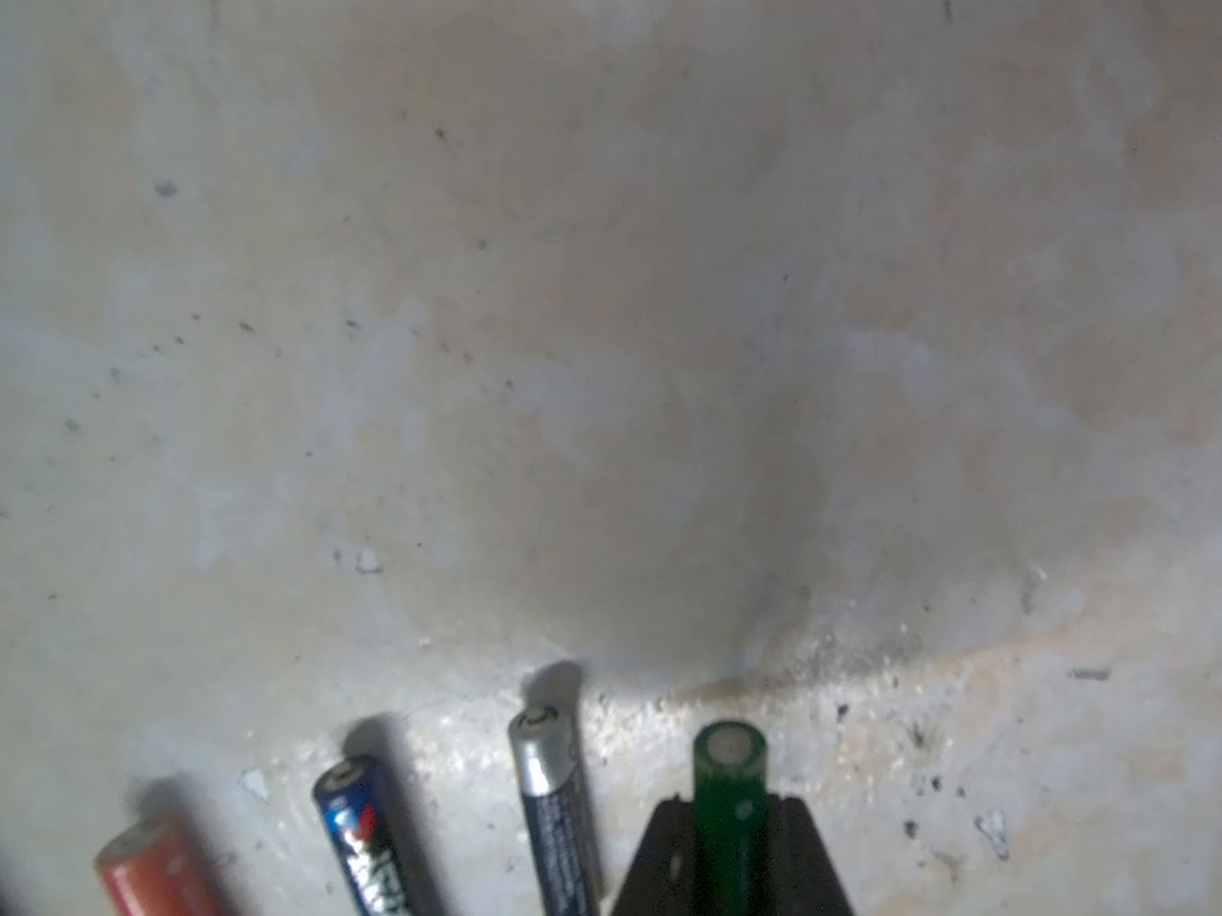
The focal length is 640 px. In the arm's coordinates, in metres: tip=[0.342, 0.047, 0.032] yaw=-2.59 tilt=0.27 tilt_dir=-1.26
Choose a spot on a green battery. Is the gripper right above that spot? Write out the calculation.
Green battery: at (725, 761)
Going straight down, the gripper lands at: (732, 845)
Gap right in the image ≈ -0.002 m
Gap up in the image ≈ 0.019 m
Image right, in the arm's axes = (cos(yaw), sin(yaw)) = (cos(-2.59), sin(-2.59)) = (-0.852, -0.524)
Image up, in the arm's axes = (-sin(yaw), cos(yaw)) = (0.524, -0.852)
Move = gap right × image right + gap up × image up = -0.002 × (-0.852, -0.524) + 0.019 × (0.524, -0.852) = (0.012, -0.015) m
Target = tip + move = (0.342, 0.047) + (0.012, -0.015) = (0.354, 0.032) m
Distance to move = √(0.012² + (-0.015)²) = 0.019 m
Lined up (within 0.02 m)? 0.019 < 0.02, so yes
